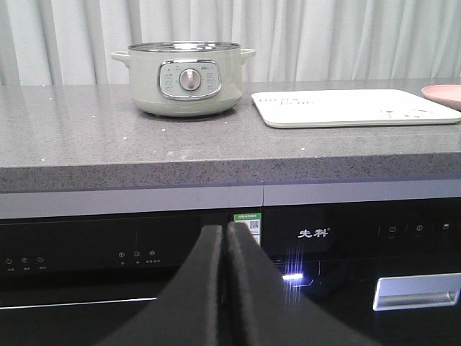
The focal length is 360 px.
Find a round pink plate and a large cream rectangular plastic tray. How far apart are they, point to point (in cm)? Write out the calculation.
Round pink plate: pixel (447, 91), depth ≈ 86.8 cm
Large cream rectangular plastic tray: pixel (319, 108), depth ≈ 78.0 cm
Offset across the image ≈ 33.6 cm
Depth offset = 86.8 - 78.0 = 8.8 cm
Total distance = √(offset across the image² + depth offset²) = √(33.6² + 8.8²) = 34.7 cm
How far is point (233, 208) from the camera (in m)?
0.57
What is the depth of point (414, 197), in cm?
58.3
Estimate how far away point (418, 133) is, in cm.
62.1
